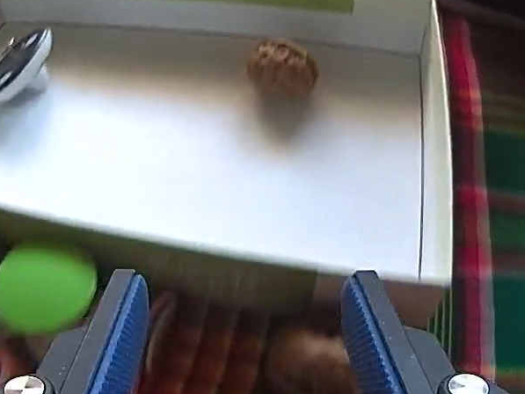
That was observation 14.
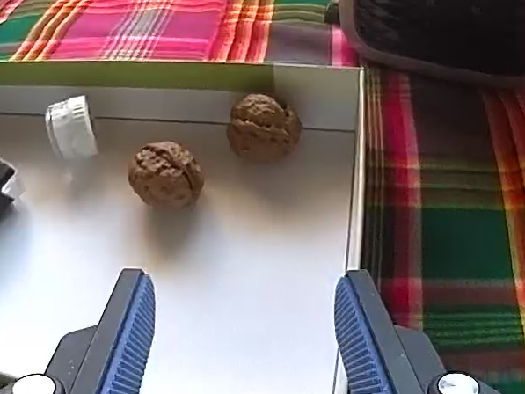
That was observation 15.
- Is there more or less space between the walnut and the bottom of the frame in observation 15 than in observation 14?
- Less.
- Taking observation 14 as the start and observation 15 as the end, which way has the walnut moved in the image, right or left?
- Left.
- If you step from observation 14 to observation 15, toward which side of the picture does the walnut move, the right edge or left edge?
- Left edge.
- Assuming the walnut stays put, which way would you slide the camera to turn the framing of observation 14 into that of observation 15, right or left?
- Right.
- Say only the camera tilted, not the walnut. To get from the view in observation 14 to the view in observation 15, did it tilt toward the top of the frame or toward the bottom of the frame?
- Toward the top of the frame.
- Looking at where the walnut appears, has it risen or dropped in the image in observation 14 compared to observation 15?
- Risen.
